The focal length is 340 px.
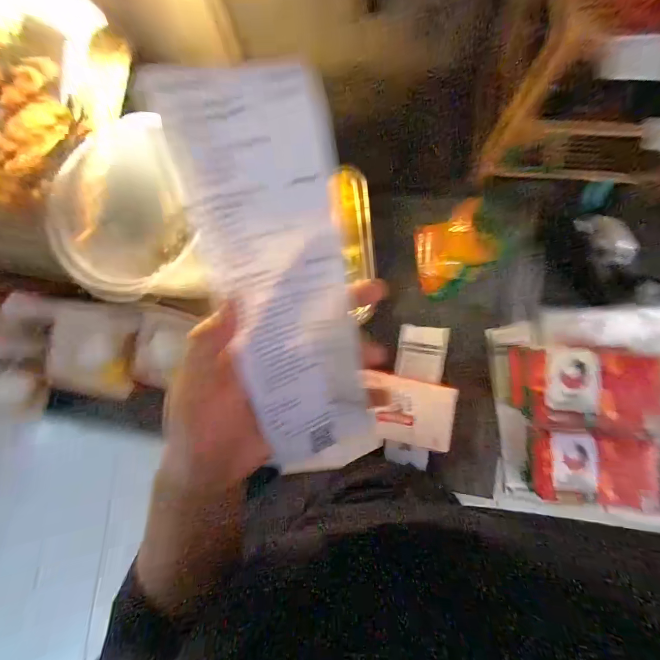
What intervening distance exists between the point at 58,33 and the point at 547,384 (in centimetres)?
88.5

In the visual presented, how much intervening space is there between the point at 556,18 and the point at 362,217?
35.3cm

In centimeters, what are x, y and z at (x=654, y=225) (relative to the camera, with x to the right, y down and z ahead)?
(58.7, -19.0, 61.9)

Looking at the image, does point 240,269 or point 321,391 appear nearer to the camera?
point 240,269

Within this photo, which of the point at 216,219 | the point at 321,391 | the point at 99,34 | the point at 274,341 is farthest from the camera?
the point at 99,34

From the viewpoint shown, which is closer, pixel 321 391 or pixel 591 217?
pixel 321 391

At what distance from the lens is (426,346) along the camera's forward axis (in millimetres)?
639

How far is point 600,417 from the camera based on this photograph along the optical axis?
491 mm

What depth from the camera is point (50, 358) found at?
680 mm

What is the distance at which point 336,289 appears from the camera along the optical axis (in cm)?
21.4

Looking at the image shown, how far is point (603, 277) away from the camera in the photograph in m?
0.576

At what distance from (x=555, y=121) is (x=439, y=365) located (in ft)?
1.359

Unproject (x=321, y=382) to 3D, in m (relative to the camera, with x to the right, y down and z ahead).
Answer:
(-0.006, 0.037, 0.241)

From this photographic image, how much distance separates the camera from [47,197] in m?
0.537

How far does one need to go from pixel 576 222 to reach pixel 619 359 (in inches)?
8.84

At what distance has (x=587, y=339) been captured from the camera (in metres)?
0.622

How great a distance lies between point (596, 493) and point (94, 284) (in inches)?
32.66

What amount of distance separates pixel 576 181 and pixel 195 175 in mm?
603

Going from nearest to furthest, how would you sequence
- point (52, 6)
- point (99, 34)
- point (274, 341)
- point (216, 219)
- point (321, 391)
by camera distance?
point (216, 219) → point (274, 341) → point (321, 391) → point (52, 6) → point (99, 34)

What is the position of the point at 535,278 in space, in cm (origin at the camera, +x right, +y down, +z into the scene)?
(38.0, -9.5, 63.3)

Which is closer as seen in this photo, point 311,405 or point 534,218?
point 311,405

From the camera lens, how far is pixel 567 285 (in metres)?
0.609

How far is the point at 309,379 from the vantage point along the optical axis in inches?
9.36
